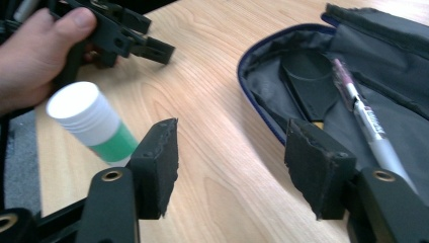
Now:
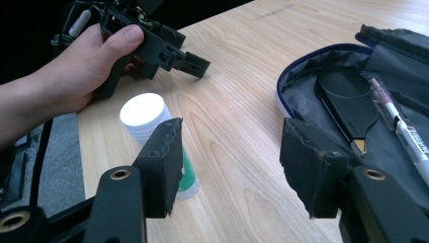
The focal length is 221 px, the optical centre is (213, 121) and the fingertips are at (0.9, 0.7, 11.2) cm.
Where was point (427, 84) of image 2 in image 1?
[385, 63]
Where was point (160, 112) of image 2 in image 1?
[93, 102]
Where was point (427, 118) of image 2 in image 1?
[385, 98]
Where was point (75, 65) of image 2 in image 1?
[22, 53]
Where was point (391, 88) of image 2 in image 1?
[352, 69]
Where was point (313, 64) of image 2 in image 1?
[277, 46]
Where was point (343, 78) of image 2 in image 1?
[306, 60]
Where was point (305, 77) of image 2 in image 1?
[270, 60]
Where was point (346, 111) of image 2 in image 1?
[307, 94]
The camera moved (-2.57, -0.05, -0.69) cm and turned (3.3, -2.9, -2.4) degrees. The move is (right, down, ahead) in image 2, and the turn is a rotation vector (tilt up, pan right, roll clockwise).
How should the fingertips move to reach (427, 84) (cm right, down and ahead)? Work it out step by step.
In image 1: (385, 63)
Lens distortion: small
Without the rotation = (385, 63) rotated by (-3.3, 2.9, 2.4) degrees = (403, 82)
Shift in x = 403 − 427 = -24 px
Pixels from centre = 403 − 213 = 190 px
Depth = (focal length × move right − pixels from centre × move ahead) ÷ shift = (221 × (-2.57) − 190 × (-0.69)) ÷ (-24) = (-567.97 − (-131.1)) ÷ (-24) = -436.87 ÷ (-24) = 18.2 cm
Right of the camera ≈ 17.8 cm
Down from the camera ≈ -3.1 cm
Offset = (right, down, depth) − fingertips = (17.8, -3.1, 18.2) − (0.9, 0.7, 11.2) = (16.9, -3.8, 7.0) cm
Between the fingers? no
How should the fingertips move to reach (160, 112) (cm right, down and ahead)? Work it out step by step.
In image 1: (93, 102)
Lens distortion: small
Without the rotation = (93, 102) rotated by (-3.3, 2.9, 2.4) degrees = (108, 110)
Shift in x = 108 − 160 = -52 px
Pixels from centre = 108 − 213 = -105 px
Depth = (focal length × move right − pixels from centre × move ahead) ÷ shift = (221 × (-2.57) − (-105) × (-0.69)) ÷ (-52) = (-567.97 − 72.45) ÷ (-52) = -640.42 ÷ (-52) = 12.3 cm
Right of the camera = (x − centre x) × depth ÷ focal length = (160 − 213) × 12.3 ÷ 221 = -2.9 cm
Down from the camera = (y − centre y) × depth ÷ focal length = (112 − 121) × 12.3 ÷ 221 = -0.5 cm
Offset = (right, down, depth) − fingertips = (-2.9, -0.5, 12.3) − (0.9, 0.7, 11.2) = (-3.8, -1.2, 1.1) cm
Between the fingers? maybe
